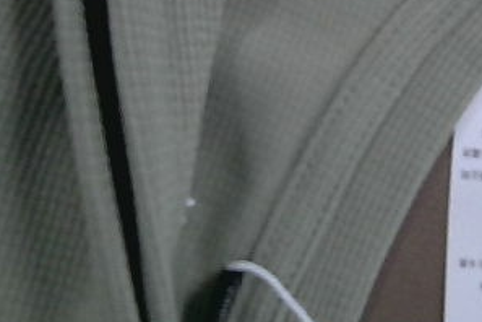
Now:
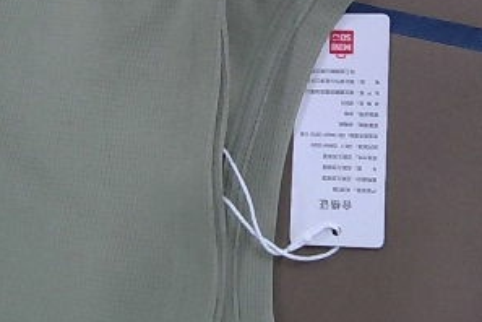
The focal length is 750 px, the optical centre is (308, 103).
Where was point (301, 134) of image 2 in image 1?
[460, 263]
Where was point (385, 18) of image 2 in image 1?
out of view
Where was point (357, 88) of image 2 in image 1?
out of view
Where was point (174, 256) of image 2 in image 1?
out of view
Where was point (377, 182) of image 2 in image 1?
out of view
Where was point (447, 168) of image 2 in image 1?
out of view
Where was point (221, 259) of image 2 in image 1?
out of view
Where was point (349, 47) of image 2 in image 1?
out of view
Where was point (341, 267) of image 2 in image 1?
out of view
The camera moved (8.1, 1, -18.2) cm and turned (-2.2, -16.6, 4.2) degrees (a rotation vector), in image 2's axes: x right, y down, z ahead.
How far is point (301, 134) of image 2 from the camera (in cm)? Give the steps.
In image 1: (460, 263)
Lens distortion: small
Without the rotation = (460, 263) rotated by (2.2, 16.6, -4.2) degrees = (717, 228)
Parallax in x = 717 − 301 = 416 px
Pixels from centre = 717 − 308 = 409 px
Depth = (focal length × move right − pixels from centre × move ahead) ÷ parallax = (750 × 8.1 − 409 × (-18.2)) ÷ 416 = (6075 − (-7443.8)) ÷ 416 = 13518.8 ÷ 416 = 32.5 cm
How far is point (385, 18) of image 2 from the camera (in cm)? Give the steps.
In image 1: out of view, so can't triangulate
Depth by eye ≈ 32.3 cm
